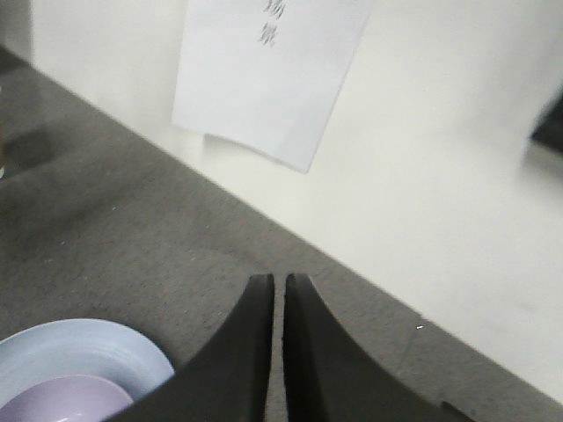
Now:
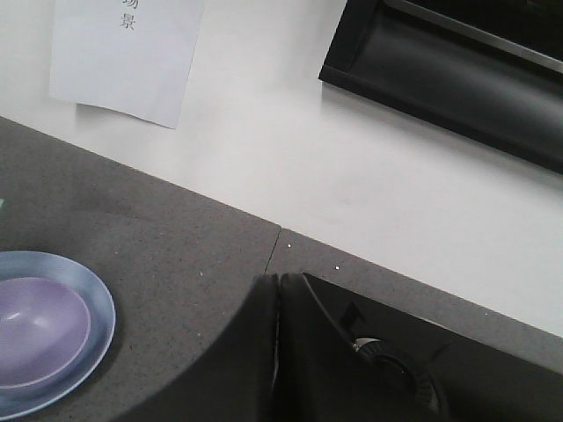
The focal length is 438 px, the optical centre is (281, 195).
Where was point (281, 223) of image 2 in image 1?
[423, 312]
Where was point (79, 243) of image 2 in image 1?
[174, 307]
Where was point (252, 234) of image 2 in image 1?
[381, 323]
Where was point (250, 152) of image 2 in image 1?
[396, 219]
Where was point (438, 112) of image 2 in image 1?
out of view
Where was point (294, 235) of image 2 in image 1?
[439, 333]
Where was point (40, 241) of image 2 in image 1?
[133, 298]
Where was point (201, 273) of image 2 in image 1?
hidden
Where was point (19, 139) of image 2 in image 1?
[144, 161]
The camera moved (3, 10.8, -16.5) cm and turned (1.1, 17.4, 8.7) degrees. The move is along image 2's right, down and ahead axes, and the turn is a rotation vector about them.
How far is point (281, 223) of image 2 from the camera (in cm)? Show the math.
Same point in image 1: (423, 312)
Lens distortion: small
Corrected for the turn = (423, 312) rotated by (-1.1, -17.4, -8.7) degrees = (302, 303)
Disparity in y = 303 - 223 = 80 px
Pixels from centre = 303 - 195 = 108 px
Depth = (focal length * move down - pixels from centre * move ahead) / disparity = (438 * 10.8 - 108 * (-16.5)) / 80 = (4730.4 - (-1782)) / 80 = 6512.4 / 80 = 81.4 cm
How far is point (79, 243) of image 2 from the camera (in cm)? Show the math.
Same point in image 1: (174, 307)
Lens distortion: small
Corrected for the turn = (174, 307) rotated by (-1.1, -17.4, -8.7) degrees = (39, 359)
Disparity in y = 359 - 243 = 116 px
Pixels from centre = 359 - 195 = 164 px
Depth = (focal length * move down - pixels from centre * move ahead) / disparity = (438 * 10.8 - 164 * (-16.5)) / 116 = (4730.4 - (-2706)) / 116 = 7436.4 / 116 = 64.1 cm
